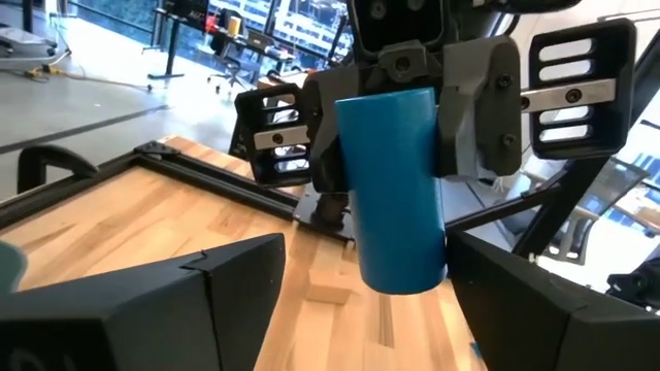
Q: What side-to-side motion aligns the claw with the cylinder?
A: right: 0.7 centimeters
